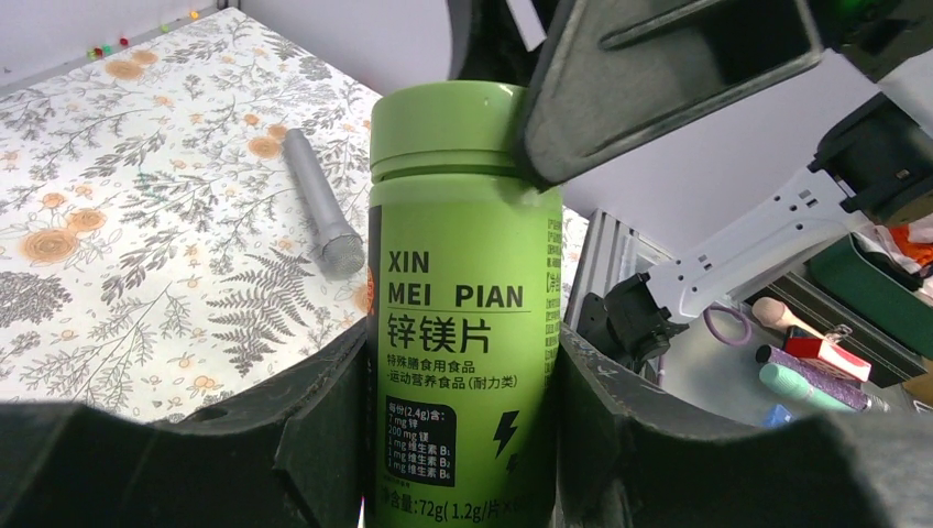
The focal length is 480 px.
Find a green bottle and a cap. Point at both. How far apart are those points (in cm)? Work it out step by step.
Green bottle: at (464, 224), depth ≈ 9.8 cm
Cap: at (445, 123), depth ≈ 9.6 cm
Gap in the image plane ≈ 2.1 cm
Depth gap = 9.8 - 9.6 = 0.2 cm
Distance = √(gap in the image plane² + depth gap²) = √(2.1² + 0.2²) = 2.1 cm
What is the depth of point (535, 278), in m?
0.104
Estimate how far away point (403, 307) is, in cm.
10.2
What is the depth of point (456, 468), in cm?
9.9
